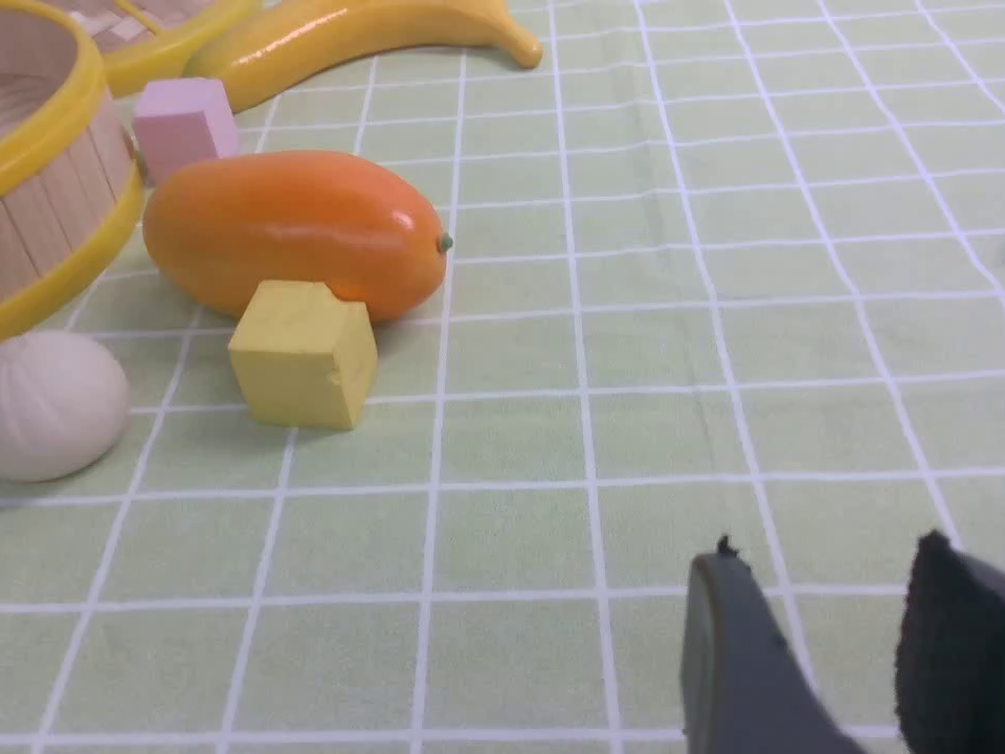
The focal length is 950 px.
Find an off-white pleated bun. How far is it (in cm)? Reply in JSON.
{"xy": [42, 406], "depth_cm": 30.9}
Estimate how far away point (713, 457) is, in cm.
30.8
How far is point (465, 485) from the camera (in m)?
0.310
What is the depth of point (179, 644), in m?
0.279
